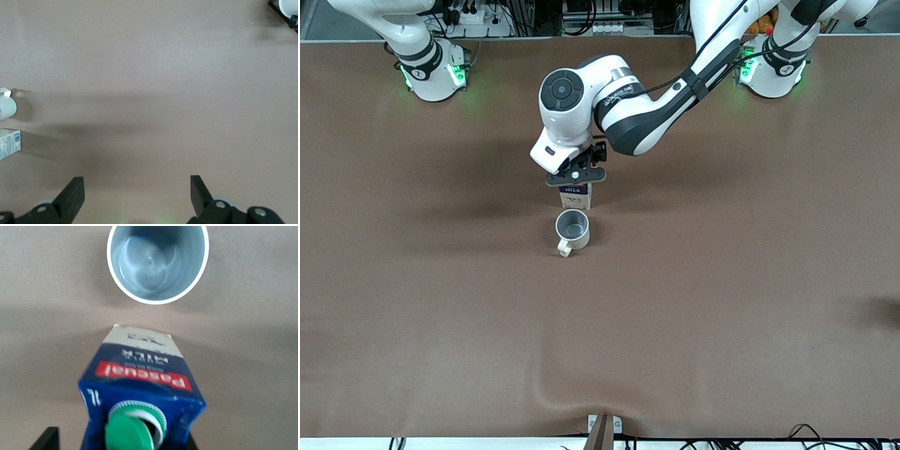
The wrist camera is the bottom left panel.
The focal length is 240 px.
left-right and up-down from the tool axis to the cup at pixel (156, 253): Right by 3.7cm, up by 17.1cm
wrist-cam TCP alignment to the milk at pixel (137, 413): Right by 1.2cm, up by 3.8cm
